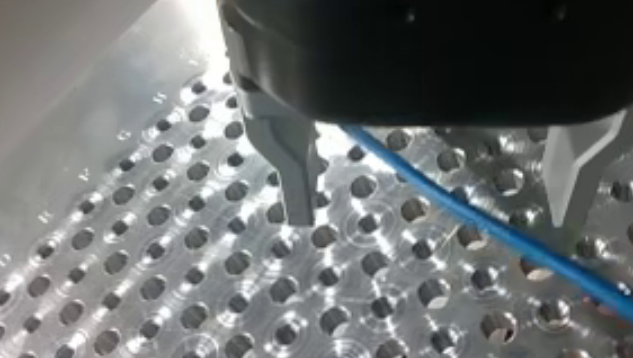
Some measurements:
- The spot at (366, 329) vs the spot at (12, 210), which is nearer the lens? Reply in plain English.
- The nearer to the camera, of the spot at (366, 329) and the spot at (12, 210), is the spot at (366, 329).
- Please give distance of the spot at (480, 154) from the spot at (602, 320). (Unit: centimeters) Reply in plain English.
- The actual distance between the spot at (480, 154) and the spot at (602, 320) is close to 6.3 centimetres.
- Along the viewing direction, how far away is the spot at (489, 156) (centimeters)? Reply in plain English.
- The camera sees the spot at (489, 156) at a depth of 20.2 centimetres.
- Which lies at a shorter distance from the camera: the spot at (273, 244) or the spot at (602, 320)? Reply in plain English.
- Comparing the spot at (273, 244) and the spot at (602, 320), the smaller distance from the camera belongs to the spot at (602, 320).
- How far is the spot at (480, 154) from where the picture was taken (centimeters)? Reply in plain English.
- The spot at (480, 154) sits 20.3 centimetres from the camera.
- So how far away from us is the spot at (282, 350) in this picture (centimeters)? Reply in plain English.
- Along the camera's viewing axis, the spot at (282, 350) is 18.9 centimetres out.
